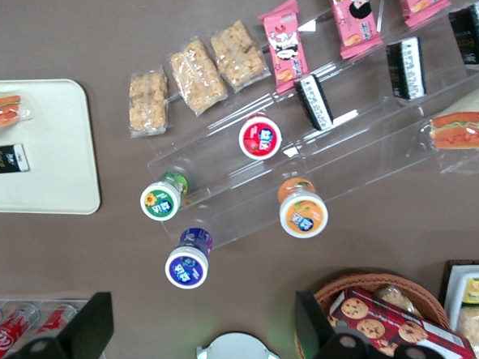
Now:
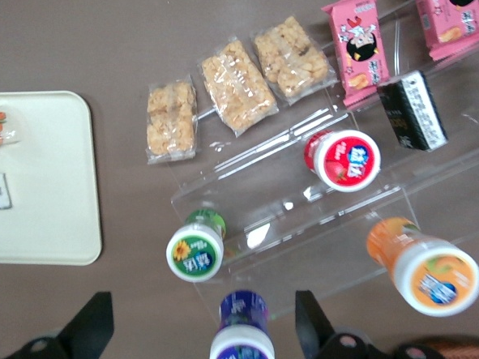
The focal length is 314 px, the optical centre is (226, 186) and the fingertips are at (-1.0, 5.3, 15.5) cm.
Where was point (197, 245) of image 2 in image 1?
[161, 196]
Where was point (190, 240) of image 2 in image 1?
[155, 192]
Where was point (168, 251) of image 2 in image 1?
[142, 200]
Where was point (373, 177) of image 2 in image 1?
[276, 149]
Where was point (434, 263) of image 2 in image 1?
[298, 206]
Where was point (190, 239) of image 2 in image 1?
[156, 191]
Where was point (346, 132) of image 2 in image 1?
[258, 119]
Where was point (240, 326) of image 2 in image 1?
[185, 247]
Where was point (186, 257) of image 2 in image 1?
[154, 204]
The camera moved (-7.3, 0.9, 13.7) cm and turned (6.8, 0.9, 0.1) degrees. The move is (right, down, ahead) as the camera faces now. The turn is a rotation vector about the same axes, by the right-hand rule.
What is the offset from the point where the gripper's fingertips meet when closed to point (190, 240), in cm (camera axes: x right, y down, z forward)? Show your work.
Match in image 1: (155, 192)
Lens distortion: small
Corrected for the turn = (155, 192) rotated by (-6.8, -0.9, -0.1) degrees = (149, 230)
Parallax in x = 149 − 190 = -41 px
Pixels from centre = 149 − 226 = -77 px
Depth = (focal length × move right − pixels from centre × move ahead) ÷ parallax = (314 × (-7.3) − (-77) × 13.7) ÷ (-41) = (-2292.2 − (-1054.9)) ÷ (-41) = -1237.3 ÷ (-41) = 30.2 cm
Right of the camera = (x − centre x) × depth ÷ focal length = (190 − 226) × 30.2 ÷ 314 = -3.5 cm
Down from the camera = (y − centre y) × depth ÷ focal length = (240 − 186) × 30.2 ÷ 314 = 5.2 cm
From the fingertips = (right, down, depth) − fingertips = (-3.5, 5.2, 30.2) − (-1.0, 5.3, 15.5) = (-2.5, -0.1, 14.7) cm
Would closing now pinch that exact spot? no
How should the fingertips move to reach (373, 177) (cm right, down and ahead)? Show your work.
Match in image 1: (276, 149)
Lens distortion: small
Corrected for the turn = (276, 149) rotated by (-6.8, -0.9, -0.1) degrees = (271, 186)
Parallax in x = 271 − 373 = -102 px
Pixels from centre = 271 − 226 = 45 px
Depth = (focal length × move right − pixels from centre × move ahead) ÷ parallax = (314 × (-7.3) − 45 × 13.7) ÷ (-102) = (-2292.2 − 616.5) ÷ (-102) = -2908.7 ÷ (-102) = 28.5 cm
Right of the camera = (x − centre x) × depth ÷ focal length = (373 − 226) × 28.5 ÷ 314 = 13.3 cm
Down from the camera = (y − centre y) × depth ÷ focal length = (177 − 186) × 28.5 ÷ 314 = -0.8 cm
From the fingertips = (right, down, depth) − fingertips = (13.3, -0.8, 28.5) − (-1.0, 5.3, 15.5) = (14.3, -6.1, 13.0) cm
Would closing now pinch that exact spot? no
